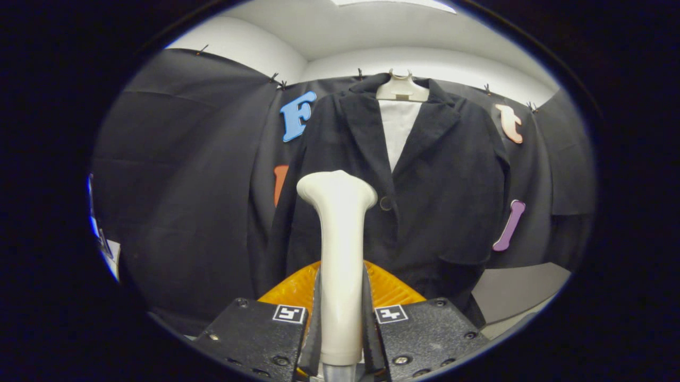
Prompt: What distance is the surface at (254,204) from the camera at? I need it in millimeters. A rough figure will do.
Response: 842 millimeters

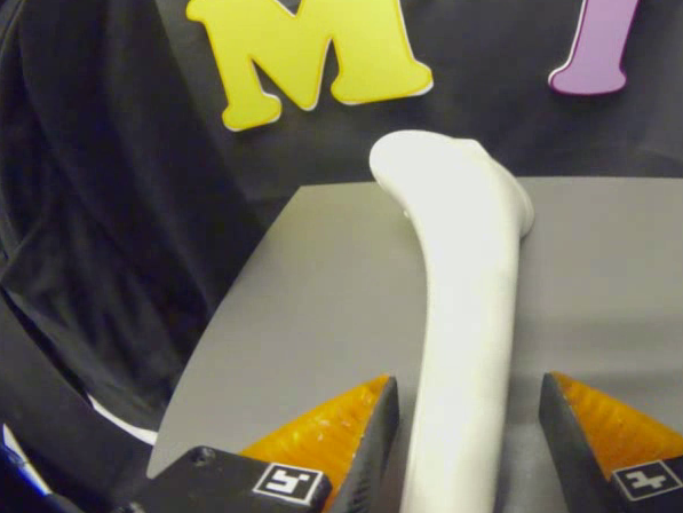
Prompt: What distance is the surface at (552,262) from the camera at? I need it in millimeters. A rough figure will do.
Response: 190 millimeters

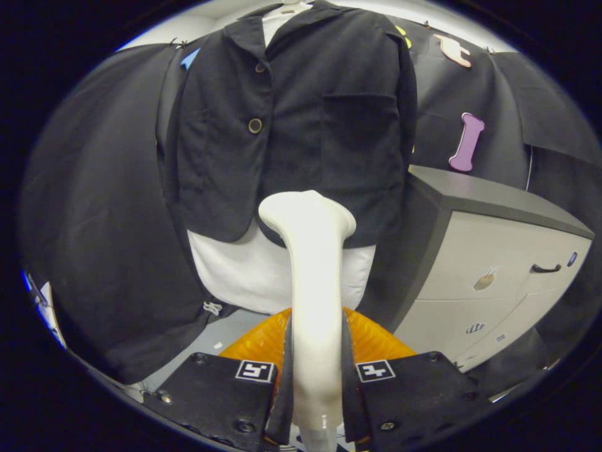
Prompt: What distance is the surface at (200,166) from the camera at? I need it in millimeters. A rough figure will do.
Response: 280 millimeters

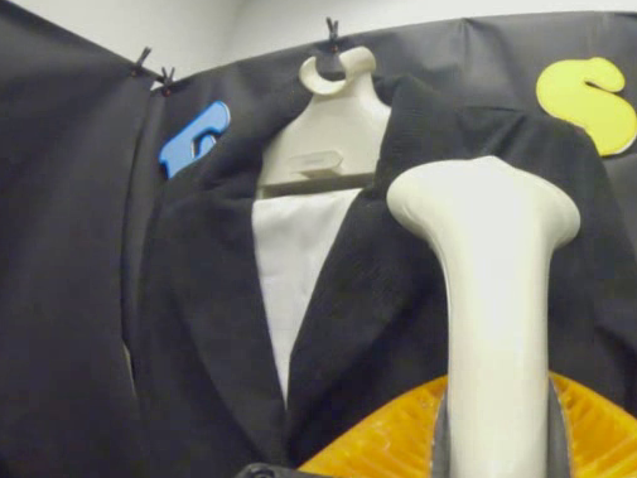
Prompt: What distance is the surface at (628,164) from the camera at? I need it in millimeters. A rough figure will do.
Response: 566 millimeters

